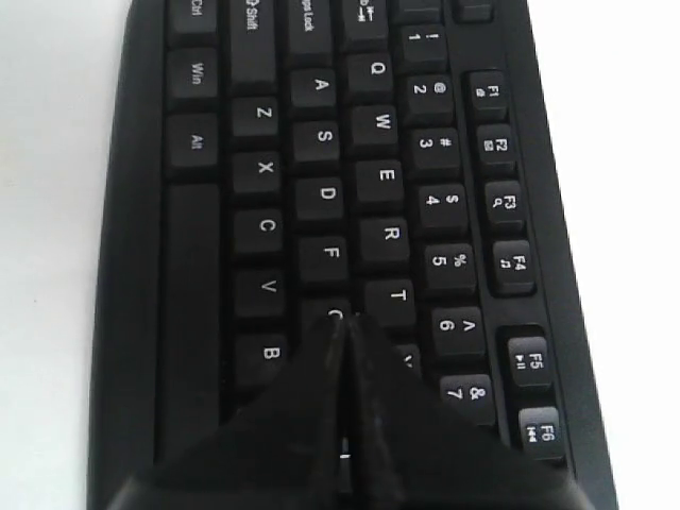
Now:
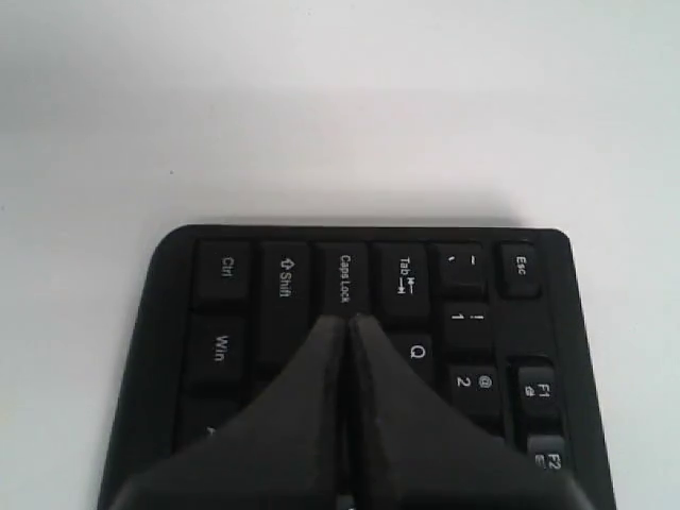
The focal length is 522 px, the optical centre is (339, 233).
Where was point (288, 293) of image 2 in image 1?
[255, 26]
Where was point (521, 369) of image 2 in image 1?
[472, 75]
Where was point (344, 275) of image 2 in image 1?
[307, 8]
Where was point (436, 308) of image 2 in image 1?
[394, 33]
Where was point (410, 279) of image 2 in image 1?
[370, 9]
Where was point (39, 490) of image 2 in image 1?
[48, 211]
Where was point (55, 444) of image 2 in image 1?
[59, 175]
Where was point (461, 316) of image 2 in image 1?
[418, 36]
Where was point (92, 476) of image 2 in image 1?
[95, 198]
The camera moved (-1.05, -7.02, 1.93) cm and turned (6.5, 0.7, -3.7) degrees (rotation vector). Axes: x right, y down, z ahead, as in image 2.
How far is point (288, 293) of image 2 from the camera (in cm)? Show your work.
Match in image 1: (255, 26)
Lens distortion: small
Corrected for the turn = (255, 26) rotated by (-6.5, -0.7, 3.7) degrees = (263, 87)
Shift in y = 87 - 293 = -206 px
Pixels from centre = 87 - 233 = -146 px
Depth = (focal length * move down - pixels from centre * move ahead) / shift = (522 * (-7.02) - (-146) * 1.93) / (-206) = (-3664.44 - (-281.78)) / (-206) = -3382.66 / (-206) = 16.4 cm
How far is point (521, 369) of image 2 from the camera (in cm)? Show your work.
Match in image 1: (472, 75)
Lens distortion: small
Corrected for the turn = (472, 75) rotated by (-6.5, -0.7, 3.7) degrees = (470, 146)
Shift in y = 146 - 369 = -223 px
Pixels from centre = 146 - 233 = -87 px
Depth = (focal length * move down - pixels from centre * move ahead) / shift = (522 * (-7.02) - (-87) * 1.93) / (-223) = (-3664.44 - (-167.91)) / (-223) = -3496.53 / (-223) = 15.7 cm
